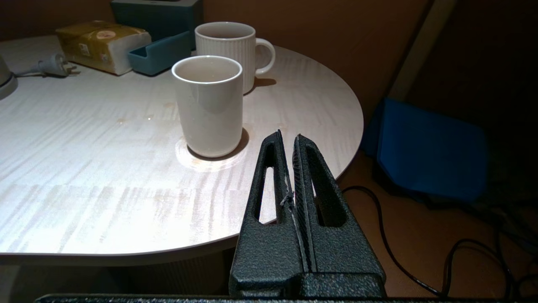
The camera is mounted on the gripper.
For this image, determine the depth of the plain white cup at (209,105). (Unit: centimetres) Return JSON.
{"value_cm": 26.6}
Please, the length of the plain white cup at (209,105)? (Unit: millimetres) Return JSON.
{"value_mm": 115}
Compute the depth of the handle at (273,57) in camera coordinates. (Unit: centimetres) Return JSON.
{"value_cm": 45.2}
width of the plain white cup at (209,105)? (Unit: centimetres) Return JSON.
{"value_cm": 6.7}
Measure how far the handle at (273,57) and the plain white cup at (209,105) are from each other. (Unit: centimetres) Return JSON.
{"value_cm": 22.7}
